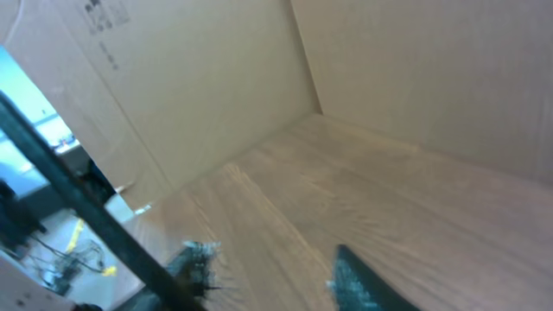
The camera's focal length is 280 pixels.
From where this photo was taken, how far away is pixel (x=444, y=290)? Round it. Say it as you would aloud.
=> forty centimetres
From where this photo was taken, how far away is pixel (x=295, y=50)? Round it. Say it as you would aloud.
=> one hundred two centimetres
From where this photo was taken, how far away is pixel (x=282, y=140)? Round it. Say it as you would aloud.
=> one hundred two centimetres
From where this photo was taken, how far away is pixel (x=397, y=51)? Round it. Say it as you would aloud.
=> sixty-three centimetres
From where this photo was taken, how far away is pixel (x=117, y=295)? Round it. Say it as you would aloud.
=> sixty-four centimetres
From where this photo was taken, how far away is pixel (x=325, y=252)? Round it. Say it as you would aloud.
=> fifty-three centimetres
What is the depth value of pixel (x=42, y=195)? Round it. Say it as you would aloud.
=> three hundred thirty-three centimetres
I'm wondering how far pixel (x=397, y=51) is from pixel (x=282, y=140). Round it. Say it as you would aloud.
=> fifty centimetres
